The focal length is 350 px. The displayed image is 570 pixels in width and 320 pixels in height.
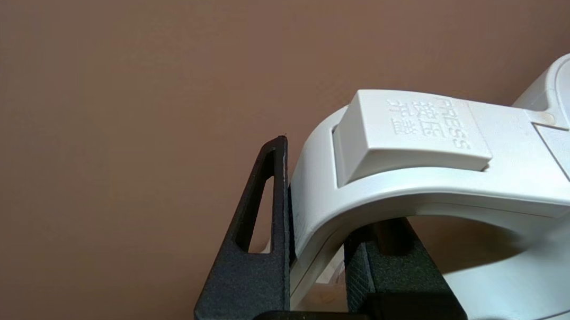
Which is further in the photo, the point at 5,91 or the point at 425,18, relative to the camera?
the point at 425,18

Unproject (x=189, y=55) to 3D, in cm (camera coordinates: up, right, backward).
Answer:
(10.0, -9.1, -33.1)

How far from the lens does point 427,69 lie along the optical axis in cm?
43.6

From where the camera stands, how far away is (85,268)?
41.6 cm

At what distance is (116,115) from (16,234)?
17.6 cm

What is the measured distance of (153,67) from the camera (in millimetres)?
325

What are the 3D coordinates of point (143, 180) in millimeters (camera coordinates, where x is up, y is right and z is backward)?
(-22, -157, -382)

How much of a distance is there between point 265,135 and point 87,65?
191 mm

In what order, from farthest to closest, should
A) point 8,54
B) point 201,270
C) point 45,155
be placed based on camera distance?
point 201,270 > point 45,155 > point 8,54

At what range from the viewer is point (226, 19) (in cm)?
32.5

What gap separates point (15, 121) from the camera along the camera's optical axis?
30.8 centimetres

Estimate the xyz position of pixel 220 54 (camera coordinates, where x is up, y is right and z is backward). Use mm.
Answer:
(104, -63, -340)

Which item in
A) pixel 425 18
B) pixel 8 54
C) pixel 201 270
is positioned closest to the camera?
pixel 8 54

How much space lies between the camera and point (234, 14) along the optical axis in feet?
1.066

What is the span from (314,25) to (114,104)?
214 millimetres

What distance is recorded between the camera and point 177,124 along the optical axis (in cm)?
36.2

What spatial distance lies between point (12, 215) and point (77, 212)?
58 millimetres

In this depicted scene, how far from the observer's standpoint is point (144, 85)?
331 mm

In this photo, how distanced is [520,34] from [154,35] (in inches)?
17.95

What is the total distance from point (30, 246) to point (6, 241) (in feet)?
0.076

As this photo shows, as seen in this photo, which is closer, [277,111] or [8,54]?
[8,54]

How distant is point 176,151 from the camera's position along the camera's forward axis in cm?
37.8
